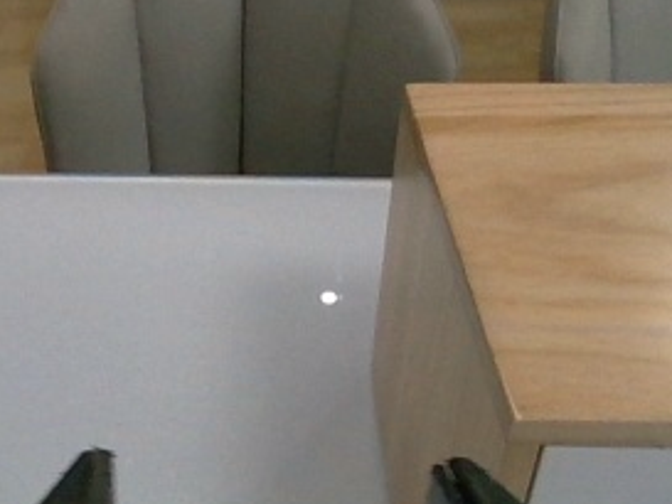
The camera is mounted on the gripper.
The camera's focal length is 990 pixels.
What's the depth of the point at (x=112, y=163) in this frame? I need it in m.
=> About 0.990m from the camera.
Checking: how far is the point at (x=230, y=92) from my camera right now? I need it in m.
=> That's 1.025m.
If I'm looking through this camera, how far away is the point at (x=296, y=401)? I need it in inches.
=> 25.6in, roughly.
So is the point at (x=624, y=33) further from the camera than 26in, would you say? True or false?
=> true
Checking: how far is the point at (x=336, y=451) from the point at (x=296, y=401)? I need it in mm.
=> About 50mm, straight-line.
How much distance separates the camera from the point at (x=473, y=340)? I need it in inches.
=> The depth is 15.2in.
